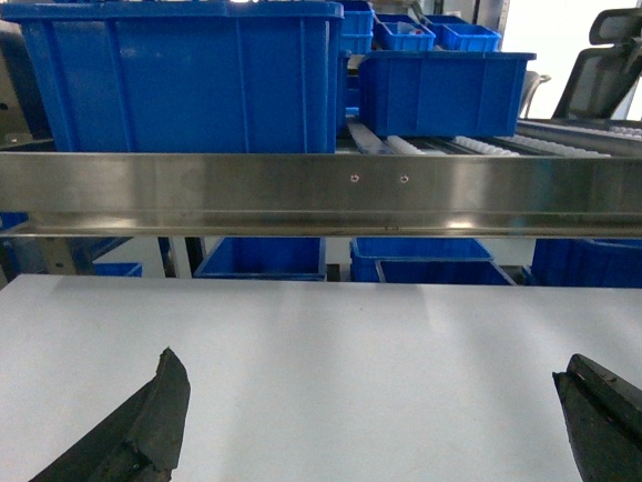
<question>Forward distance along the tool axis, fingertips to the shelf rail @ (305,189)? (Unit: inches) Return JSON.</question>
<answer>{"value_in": 16.6}</answer>
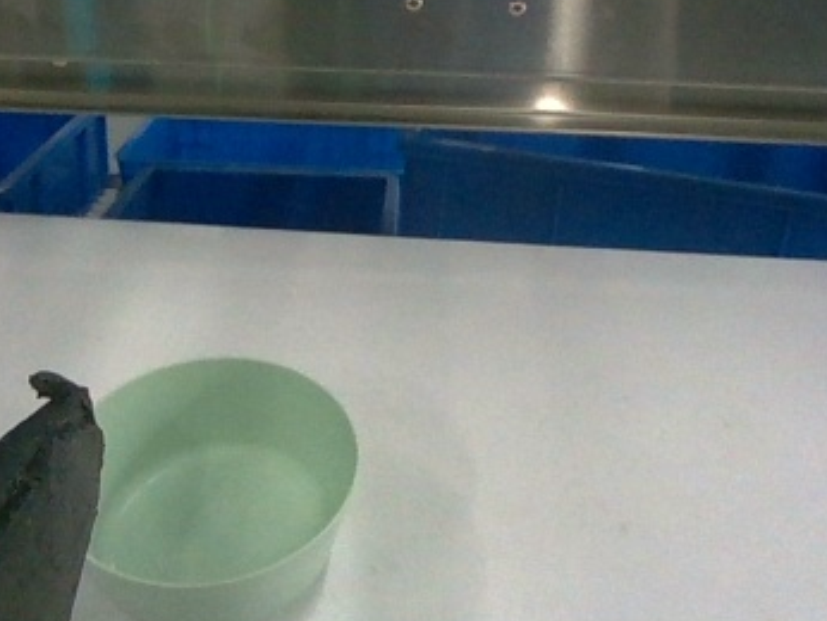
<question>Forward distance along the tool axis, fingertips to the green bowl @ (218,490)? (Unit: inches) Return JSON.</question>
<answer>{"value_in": 8.8}</answer>
